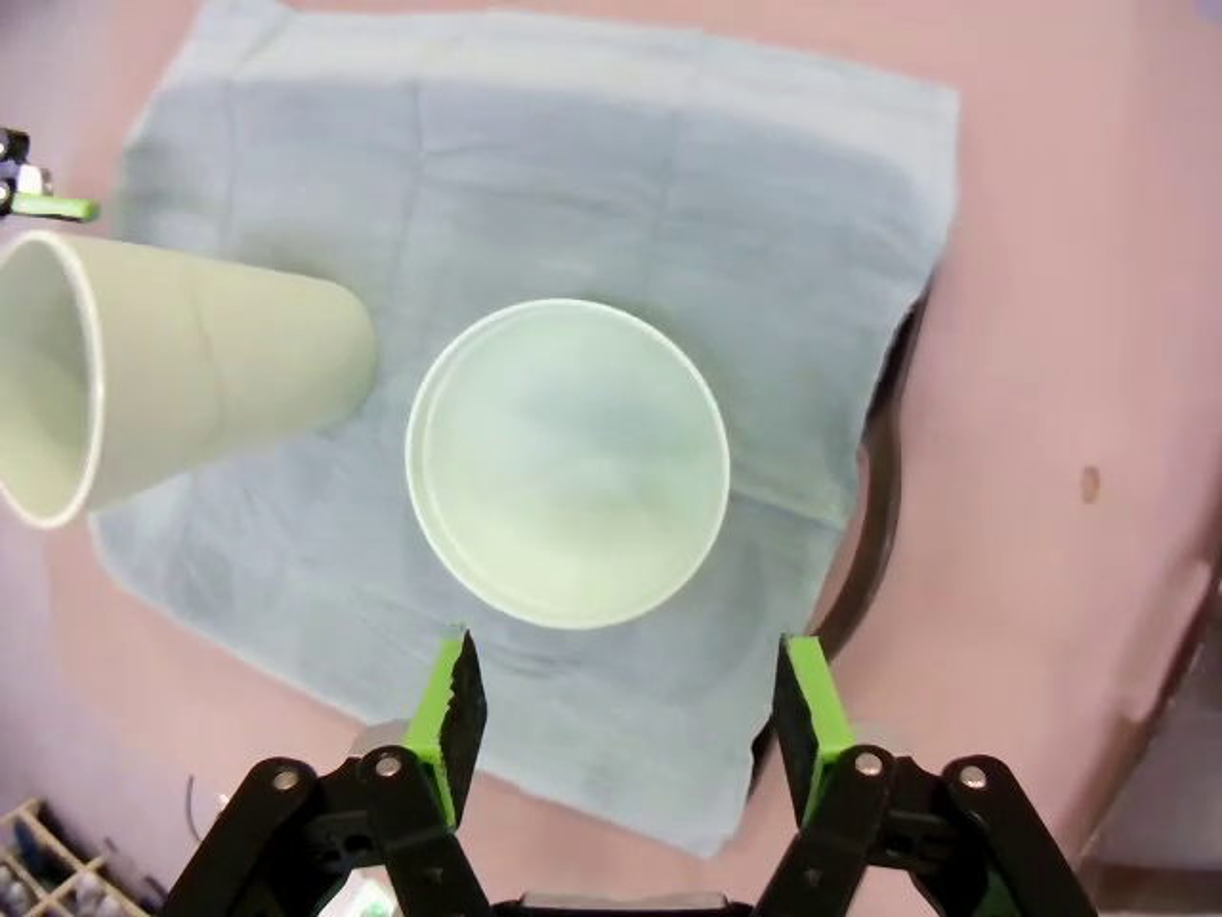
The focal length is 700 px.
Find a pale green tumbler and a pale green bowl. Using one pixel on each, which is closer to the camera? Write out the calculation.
Pale green tumbler: pixel (172, 373), depth ≈ 16.5 cm
Pale green bowl: pixel (569, 463), depth ≈ 27.0 cm
Depths: 16.5 < 27.0
Closer to the camera: pale green tumbler
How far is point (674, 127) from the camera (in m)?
0.233
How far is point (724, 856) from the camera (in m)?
0.313
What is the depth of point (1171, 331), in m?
0.220
